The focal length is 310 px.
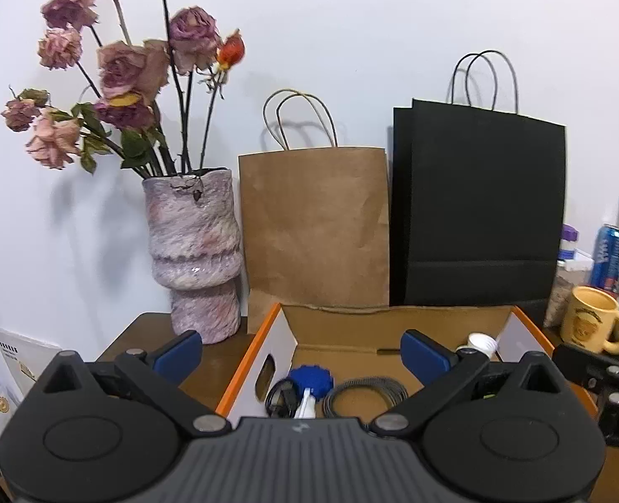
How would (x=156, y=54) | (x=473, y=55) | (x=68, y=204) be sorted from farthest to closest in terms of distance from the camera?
(x=68, y=204) > (x=473, y=55) > (x=156, y=54)

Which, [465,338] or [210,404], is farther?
[465,338]

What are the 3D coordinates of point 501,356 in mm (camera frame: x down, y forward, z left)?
(144, 354, -266)

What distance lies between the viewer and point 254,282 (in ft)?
1.522

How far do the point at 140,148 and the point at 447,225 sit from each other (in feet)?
1.337

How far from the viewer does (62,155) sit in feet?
0.878

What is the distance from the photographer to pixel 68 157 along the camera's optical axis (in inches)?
11.30

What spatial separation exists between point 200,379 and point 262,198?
259 millimetres

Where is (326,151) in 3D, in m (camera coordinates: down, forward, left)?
(-0.133, 0.401, -0.023)

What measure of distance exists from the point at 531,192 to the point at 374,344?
306mm

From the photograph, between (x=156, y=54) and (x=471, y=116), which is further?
(x=471, y=116)

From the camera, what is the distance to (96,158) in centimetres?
46.6

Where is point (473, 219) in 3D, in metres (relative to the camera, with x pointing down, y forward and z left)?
(-0.041, 0.361, -0.210)

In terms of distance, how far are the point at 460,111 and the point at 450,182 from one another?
0.094m

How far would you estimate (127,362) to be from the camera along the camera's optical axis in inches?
3.14

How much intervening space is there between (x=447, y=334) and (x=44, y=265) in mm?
829

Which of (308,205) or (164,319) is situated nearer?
(308,205)

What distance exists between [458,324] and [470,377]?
34.5 cm

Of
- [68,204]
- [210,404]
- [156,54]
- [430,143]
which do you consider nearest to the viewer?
[156,54]

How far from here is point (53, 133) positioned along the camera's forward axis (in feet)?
0.787

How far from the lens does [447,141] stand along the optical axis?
340 mm

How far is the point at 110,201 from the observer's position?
19.24 inches

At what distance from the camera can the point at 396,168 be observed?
41.2 centimetres
